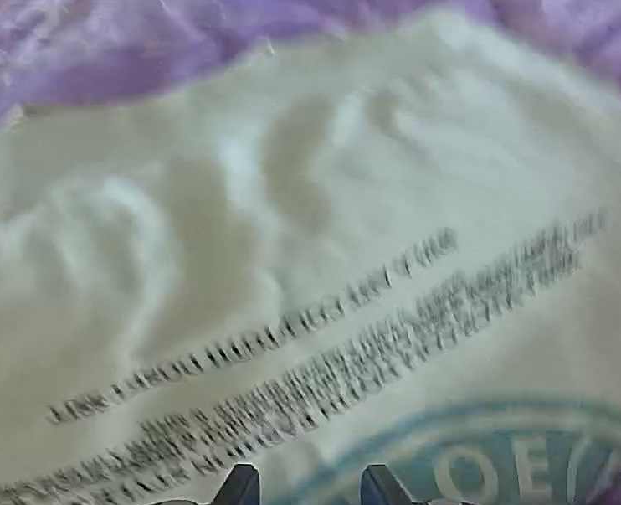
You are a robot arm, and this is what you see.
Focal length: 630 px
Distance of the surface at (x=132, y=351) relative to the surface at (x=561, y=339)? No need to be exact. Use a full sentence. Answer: The segment joining the surface at (x=561, y=339) and the surface at (x=132, y=351) has a length of 15 centimeters.
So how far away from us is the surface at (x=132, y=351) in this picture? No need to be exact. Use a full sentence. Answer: Seen from the camera, the surface at (x=132, y=351) lies at a depth of 21 centimeters.
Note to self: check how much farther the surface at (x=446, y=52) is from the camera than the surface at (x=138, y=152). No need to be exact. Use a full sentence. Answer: The front-to-back separation from the surface at (x=138, y=152) back to the surface at (x=446, y=52) is 6 centimeters.
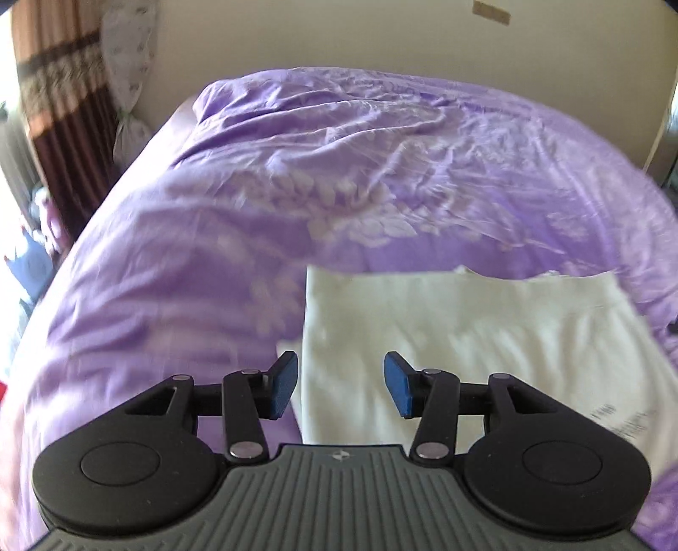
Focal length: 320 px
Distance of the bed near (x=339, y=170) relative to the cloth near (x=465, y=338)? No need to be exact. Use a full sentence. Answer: The segment joining the cloth near (x=465, y=338) and the bed near (x=339, y=170) has a length of 28 centimeters.
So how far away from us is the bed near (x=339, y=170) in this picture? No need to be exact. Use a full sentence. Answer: Seen from the camera, the bed near (x=339, y=170) lies at a depth of 42 centimeters.
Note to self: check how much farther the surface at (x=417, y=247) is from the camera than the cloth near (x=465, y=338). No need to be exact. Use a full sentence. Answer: The front-to-back separation from the cloth near (x=465, y=338) back to the surface at (x=417, y=247) is 7 centimeters.
